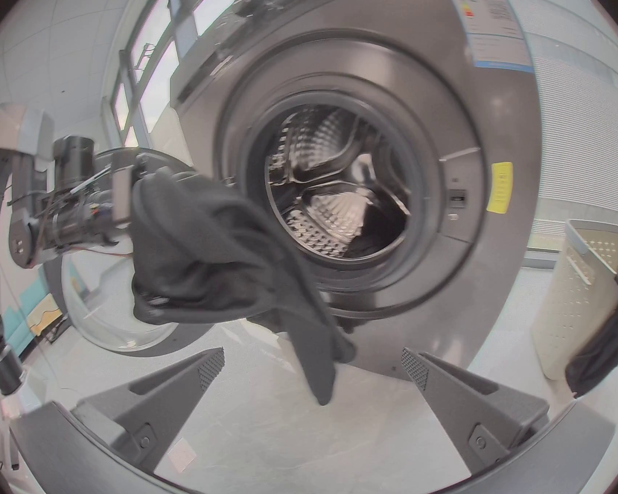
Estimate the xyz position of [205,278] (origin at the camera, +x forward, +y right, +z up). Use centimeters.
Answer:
(13.2, -7.9, -2.4)

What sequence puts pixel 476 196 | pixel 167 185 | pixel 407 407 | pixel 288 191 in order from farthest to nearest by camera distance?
pixel 288 191 > pixel 407 407 > pixel 476 196 > pixel 167 185

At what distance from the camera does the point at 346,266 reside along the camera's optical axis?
0.380 meters

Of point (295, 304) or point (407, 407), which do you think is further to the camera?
point (407, 407)

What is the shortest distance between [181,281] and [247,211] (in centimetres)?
7.4

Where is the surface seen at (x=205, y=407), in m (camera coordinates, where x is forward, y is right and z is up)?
(0.429, -0.327, -0.501)

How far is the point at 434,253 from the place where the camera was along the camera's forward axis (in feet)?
0.726

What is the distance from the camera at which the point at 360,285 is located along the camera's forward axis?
12.20 inches

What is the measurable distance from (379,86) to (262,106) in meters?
0.167

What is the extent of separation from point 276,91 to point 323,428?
67.3 centimetres

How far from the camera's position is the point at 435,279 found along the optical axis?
0.233m

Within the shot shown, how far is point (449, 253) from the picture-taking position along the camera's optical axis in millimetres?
208

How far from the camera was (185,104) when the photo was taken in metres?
0.294

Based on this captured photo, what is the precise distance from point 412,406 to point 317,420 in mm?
237

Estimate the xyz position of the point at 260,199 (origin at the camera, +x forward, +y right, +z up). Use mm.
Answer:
(388, -101, 100)

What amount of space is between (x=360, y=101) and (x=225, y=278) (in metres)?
0.228

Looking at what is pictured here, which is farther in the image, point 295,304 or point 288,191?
point 288,191

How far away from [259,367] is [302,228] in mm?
487

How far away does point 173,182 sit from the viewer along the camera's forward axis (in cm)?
12.2

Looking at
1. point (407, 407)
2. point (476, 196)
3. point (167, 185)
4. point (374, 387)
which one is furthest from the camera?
point (374, 387)

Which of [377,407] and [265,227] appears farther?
[377,407]

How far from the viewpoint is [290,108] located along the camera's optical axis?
218 mm

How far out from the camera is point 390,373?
0.396 meters
